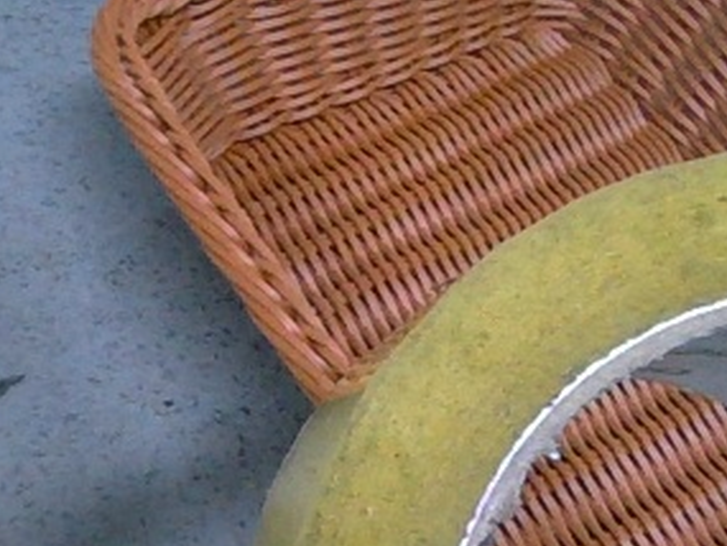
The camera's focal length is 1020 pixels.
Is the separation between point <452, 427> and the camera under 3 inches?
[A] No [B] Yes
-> A
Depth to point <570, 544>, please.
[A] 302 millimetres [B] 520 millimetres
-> A
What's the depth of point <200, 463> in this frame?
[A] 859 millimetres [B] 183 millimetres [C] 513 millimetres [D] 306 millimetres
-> D
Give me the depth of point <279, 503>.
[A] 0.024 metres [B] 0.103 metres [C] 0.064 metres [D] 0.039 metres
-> B
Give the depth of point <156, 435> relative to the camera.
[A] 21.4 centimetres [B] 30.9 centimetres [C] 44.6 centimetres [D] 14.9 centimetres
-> B
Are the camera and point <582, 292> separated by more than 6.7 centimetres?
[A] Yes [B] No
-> A
